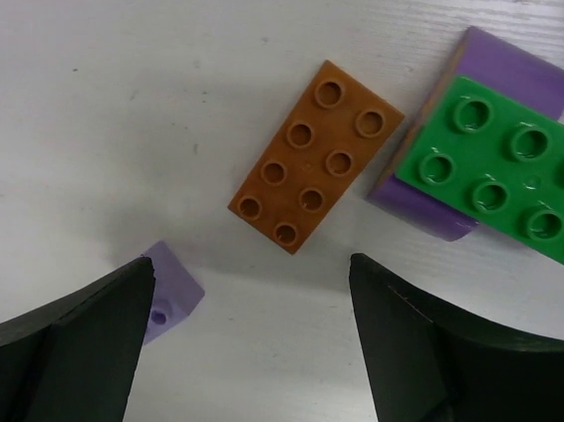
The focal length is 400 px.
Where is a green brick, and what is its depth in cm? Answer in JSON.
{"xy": [487, 155], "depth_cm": 10.4}
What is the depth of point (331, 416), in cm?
18.0
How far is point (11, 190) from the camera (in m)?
0.182
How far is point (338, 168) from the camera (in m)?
0.134
